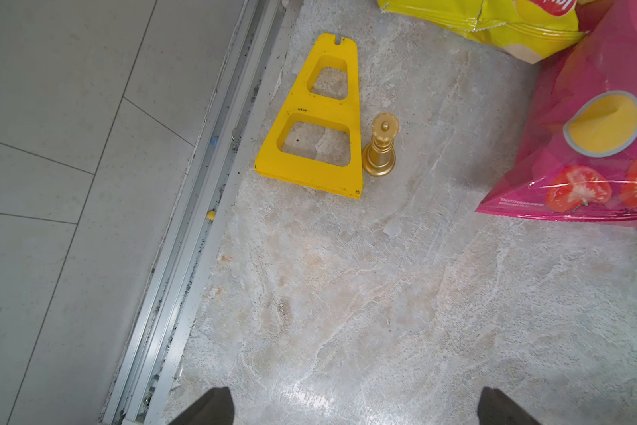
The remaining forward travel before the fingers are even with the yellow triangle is 20 cm.
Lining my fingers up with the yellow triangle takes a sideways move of 3 cm left.
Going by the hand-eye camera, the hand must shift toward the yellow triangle up.
